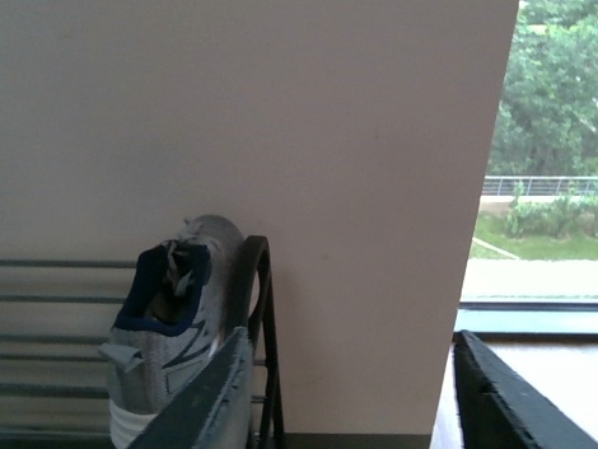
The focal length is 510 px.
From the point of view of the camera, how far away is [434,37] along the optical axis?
454mm

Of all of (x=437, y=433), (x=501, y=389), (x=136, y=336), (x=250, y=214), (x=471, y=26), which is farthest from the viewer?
(x=437, y=433)

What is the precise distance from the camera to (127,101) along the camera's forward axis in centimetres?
50.5

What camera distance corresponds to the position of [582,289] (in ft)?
3.739

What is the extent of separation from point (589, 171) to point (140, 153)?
2.762 feet

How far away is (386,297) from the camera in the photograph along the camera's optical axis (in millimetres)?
631

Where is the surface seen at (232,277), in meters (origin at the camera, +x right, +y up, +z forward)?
(-0.060, -0.049, 0.462)

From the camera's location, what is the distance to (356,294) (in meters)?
0.630

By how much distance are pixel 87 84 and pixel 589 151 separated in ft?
2.852

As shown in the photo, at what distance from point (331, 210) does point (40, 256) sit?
359 mm

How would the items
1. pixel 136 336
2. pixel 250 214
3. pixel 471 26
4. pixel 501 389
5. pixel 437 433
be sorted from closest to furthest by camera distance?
pixel 501 389 → pixel 136 336 → pixel 471 26 → pixel 250 214 → pixel 437 433

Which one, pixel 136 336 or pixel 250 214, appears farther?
pixel 250 214

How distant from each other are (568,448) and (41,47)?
0.536 metres

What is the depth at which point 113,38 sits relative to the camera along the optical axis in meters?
0.472

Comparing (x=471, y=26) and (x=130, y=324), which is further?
(x=471, y=26)

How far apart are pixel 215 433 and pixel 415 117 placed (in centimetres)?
46.5

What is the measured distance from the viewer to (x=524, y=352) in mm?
1121

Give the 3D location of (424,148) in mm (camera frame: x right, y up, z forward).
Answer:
(129, 78, 517)

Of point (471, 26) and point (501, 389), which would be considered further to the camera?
point (471, 26)

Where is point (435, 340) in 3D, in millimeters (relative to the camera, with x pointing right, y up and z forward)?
(184, -155, 672)

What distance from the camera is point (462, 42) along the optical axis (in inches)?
17.86

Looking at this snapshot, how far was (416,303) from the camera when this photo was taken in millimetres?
636

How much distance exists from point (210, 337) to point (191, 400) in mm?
328
